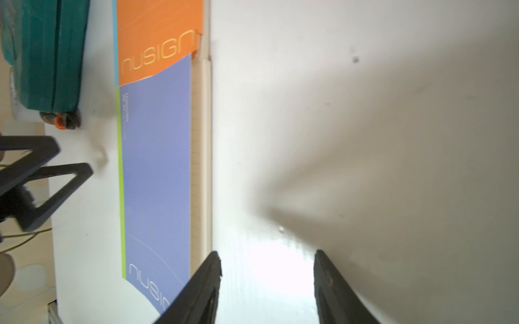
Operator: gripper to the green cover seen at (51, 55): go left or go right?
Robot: Left
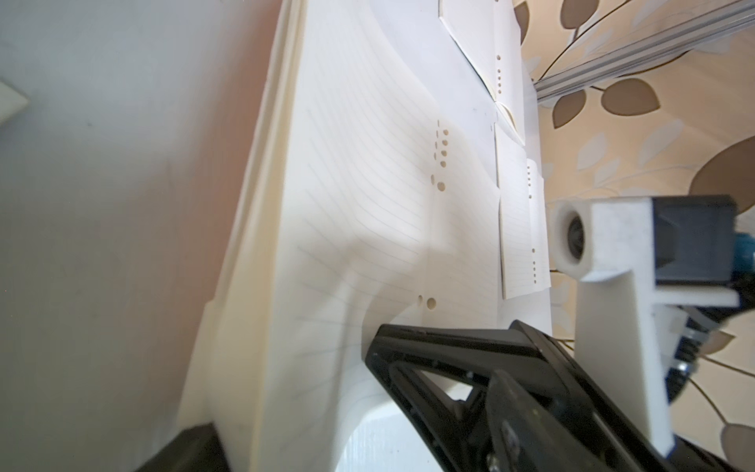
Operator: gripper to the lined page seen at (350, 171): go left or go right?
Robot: Left
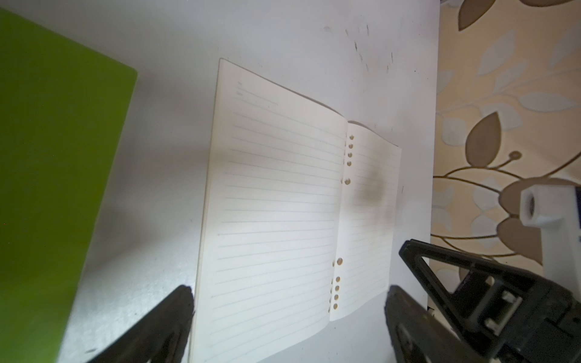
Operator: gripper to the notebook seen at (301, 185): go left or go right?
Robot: Right
